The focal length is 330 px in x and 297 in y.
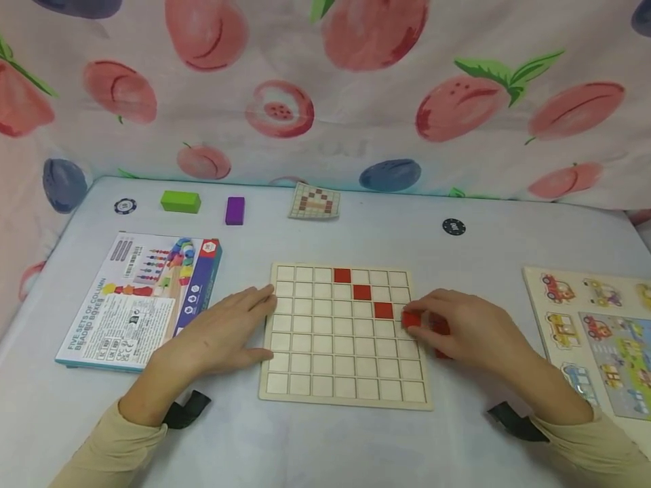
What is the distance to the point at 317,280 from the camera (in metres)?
0.515

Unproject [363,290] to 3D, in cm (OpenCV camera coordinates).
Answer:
(5.8, 8.1, 51.5)

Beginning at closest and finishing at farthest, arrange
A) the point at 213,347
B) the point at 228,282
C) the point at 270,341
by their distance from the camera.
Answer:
1. the point at 213,347
2. the point at 270,341
3. the point at 228,282

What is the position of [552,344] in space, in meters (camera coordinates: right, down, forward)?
(0.314, 0.155, 0.496)

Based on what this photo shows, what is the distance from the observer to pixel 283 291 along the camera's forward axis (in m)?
0.495

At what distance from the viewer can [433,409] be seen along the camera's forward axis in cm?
42.9

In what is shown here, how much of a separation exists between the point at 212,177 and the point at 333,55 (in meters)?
0.315

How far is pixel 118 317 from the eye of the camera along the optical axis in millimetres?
413

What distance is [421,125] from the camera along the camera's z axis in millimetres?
474

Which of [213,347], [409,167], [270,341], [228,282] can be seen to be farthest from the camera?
[409,167]

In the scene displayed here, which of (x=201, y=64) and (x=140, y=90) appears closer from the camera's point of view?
(x=201, y=64)

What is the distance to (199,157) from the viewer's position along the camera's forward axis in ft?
1.758

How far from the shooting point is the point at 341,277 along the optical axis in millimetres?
522

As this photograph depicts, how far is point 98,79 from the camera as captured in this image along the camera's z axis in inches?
15.92

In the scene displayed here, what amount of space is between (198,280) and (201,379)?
150 mm

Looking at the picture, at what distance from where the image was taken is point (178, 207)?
55.4 cm

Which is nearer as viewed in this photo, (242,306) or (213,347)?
(213,347)

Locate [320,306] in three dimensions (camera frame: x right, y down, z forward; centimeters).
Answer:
(-0.9, 10.5, 49.2)

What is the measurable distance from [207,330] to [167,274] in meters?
0.155

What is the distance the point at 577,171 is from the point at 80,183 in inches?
33.54

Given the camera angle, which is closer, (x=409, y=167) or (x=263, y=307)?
(x=263, y=307)

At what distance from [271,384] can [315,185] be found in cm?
38.5

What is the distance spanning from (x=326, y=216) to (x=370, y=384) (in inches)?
12.09
